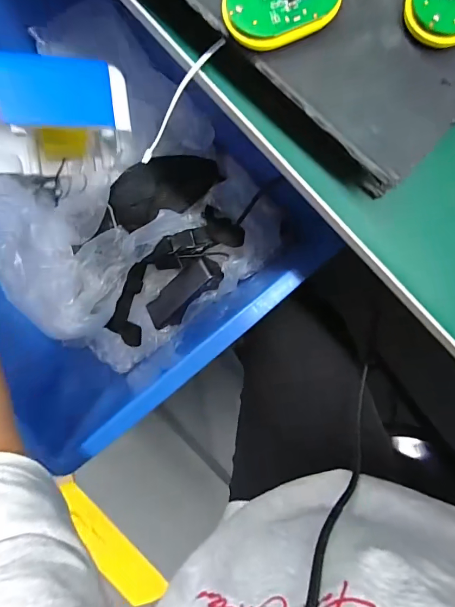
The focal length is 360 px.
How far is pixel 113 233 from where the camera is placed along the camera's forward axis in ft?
1.747

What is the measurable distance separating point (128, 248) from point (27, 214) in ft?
0.615

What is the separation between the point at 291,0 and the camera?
14.1cm

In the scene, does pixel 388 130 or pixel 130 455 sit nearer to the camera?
pixel 388 130

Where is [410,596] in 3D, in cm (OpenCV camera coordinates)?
(9.7, 15.2, 21.4)

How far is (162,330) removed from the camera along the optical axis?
583mm

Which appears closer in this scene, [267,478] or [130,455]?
[267,478]

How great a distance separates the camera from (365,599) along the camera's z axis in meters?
0.211

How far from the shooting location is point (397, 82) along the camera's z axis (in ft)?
0.533

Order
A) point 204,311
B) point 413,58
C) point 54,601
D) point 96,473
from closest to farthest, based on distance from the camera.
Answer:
point 413,58
point 54,601
point 204,311
point 96,473

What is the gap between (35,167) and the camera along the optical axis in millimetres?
326

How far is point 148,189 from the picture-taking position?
56.2cm

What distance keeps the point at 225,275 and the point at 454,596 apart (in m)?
0.378

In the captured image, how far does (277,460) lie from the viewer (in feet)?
1.585

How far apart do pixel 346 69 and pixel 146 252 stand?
1.341ft

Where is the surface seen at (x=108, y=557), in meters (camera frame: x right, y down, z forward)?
(-0.289, 0.599, 0.964)

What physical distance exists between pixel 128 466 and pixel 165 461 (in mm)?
92

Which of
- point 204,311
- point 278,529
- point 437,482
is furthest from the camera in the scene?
point 204,311

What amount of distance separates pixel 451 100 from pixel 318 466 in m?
0.428

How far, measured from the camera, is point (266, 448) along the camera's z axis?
48.7 cm

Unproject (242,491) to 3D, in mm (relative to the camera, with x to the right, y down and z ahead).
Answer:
(18, 220, 470)

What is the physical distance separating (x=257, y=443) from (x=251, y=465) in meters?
0.026

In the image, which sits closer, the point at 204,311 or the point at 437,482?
the point at 437,482
